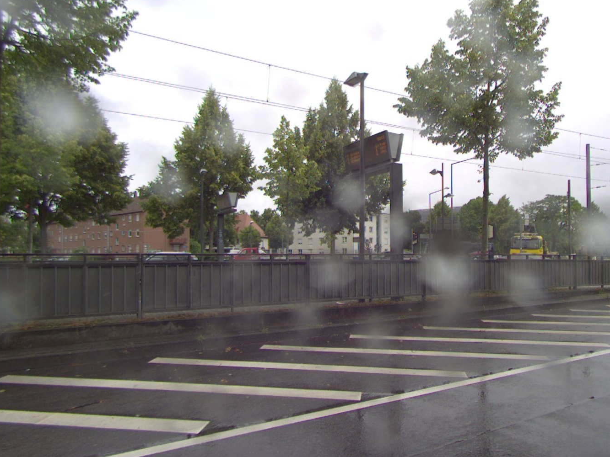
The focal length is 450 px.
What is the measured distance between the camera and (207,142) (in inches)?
1160

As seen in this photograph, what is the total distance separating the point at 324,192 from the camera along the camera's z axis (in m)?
35.3

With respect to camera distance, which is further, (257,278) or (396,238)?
(396,238)

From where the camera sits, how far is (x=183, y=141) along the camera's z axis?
95.6 feet

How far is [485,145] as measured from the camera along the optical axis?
11.4 metres

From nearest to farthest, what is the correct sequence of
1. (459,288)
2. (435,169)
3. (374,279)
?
(374,279)
(459,288)
(435,169)

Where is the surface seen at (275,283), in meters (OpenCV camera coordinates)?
(-0.51, 0.93, 7.90)

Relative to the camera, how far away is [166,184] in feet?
99.4

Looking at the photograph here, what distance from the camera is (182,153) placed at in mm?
29697

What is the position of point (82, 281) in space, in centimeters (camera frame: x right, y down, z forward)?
(-310, 72, 652)

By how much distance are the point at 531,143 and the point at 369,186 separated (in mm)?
26712

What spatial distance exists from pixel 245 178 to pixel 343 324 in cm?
2672

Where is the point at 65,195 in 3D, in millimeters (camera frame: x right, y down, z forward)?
(-13863, -1805, 27280)

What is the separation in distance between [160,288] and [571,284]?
10911mm

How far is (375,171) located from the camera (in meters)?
10.1

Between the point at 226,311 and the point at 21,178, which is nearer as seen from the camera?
the point at 226,311

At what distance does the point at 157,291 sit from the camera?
6.99m

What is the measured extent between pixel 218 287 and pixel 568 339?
5.66m

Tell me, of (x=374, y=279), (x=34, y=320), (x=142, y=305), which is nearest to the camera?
(x=34, y=320)

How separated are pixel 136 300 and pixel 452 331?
21.6 ft

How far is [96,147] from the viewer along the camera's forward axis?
25694mm

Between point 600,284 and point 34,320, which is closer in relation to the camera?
point 34,320

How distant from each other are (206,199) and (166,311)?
86.2ft
